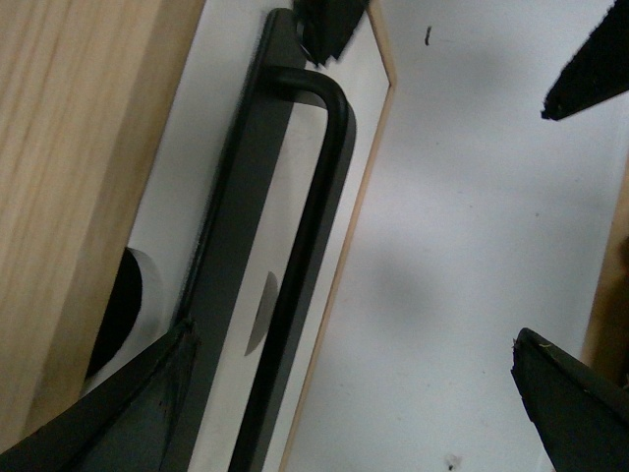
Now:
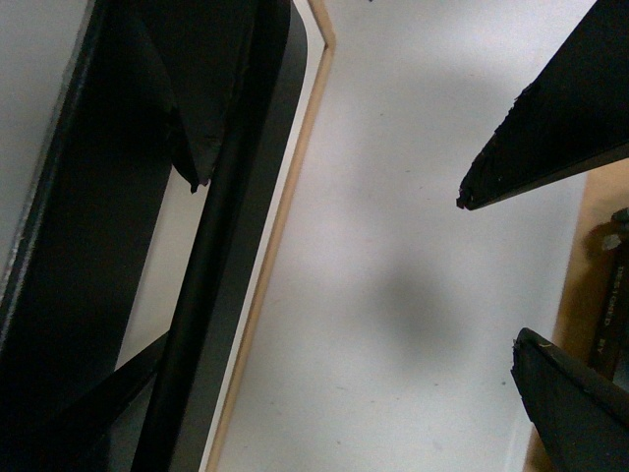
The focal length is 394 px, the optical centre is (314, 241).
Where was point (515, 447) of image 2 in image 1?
hidden
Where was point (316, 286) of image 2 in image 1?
[380, 288]
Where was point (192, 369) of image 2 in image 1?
on the gripper
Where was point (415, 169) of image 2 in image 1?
[466, 190]
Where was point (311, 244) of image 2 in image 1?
[375, 252]
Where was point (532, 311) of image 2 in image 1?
[568, 312]
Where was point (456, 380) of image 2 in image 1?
[501, 368]
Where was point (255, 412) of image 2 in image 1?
[327, 392]
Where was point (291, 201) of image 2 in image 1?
[358, 215]
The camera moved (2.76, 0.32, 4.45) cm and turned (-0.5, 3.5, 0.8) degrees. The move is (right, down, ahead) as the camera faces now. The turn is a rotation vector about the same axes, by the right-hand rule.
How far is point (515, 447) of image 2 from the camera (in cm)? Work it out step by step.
Same point in image 1: hidden, so can't triangulate
Estimated depth ~ 18.8 cm
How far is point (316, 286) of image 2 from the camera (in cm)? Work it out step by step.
Same point in image 1: (380, 288)
Lens distortion: small
Corrected for the turn = (380, 288) rotated by (0.5, -3.5, -0.8) degrees = (356, 283)
Shift in x = 356 - 316 = 40 px
Pixels from centre = 356 - 314 = 42 px
Depth = (focal length * move right - pixels from centre * move ahead) / shift = (394 * 2.76 - 42 * 4.45) / 40 = (1087.44 - 186.9) / 40 = 900.54 / 40 = 22.5 cm
